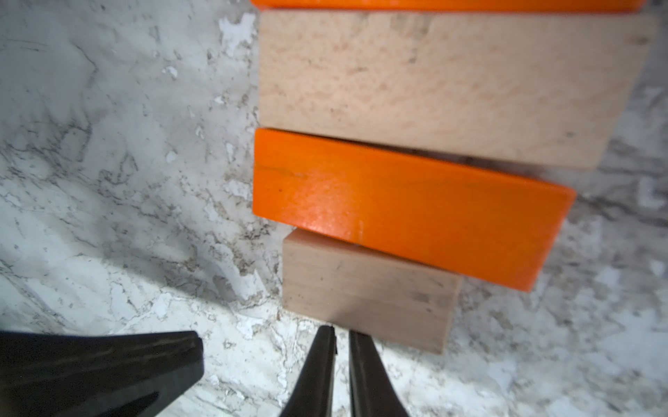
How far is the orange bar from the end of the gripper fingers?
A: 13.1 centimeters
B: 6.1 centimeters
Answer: B
